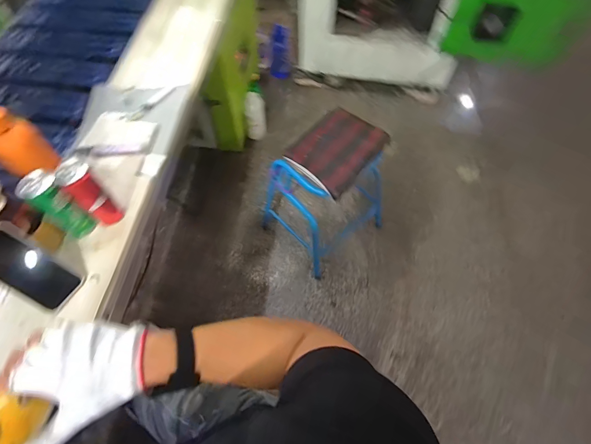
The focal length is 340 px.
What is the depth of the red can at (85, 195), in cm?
66.9
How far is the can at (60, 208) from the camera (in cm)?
65.0
